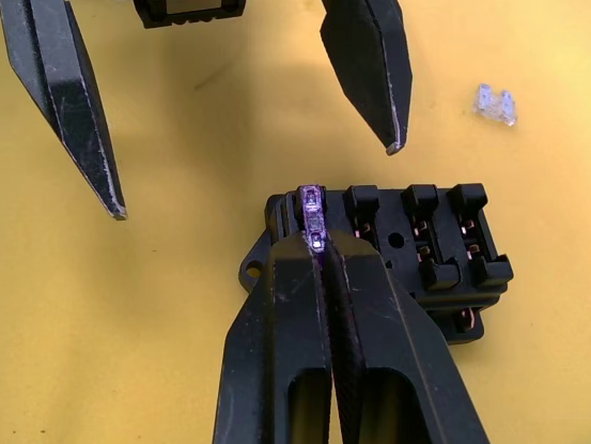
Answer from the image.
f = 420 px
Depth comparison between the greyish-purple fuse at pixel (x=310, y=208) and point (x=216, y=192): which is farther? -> Point (x=216, y=192)
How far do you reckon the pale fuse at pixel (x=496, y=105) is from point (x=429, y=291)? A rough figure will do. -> 5 inches
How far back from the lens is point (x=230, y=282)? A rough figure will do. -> 5 inches
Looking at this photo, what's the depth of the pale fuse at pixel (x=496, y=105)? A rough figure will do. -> 8 inches
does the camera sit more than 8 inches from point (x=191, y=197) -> No
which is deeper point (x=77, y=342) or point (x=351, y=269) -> Point (x=77, y=342)
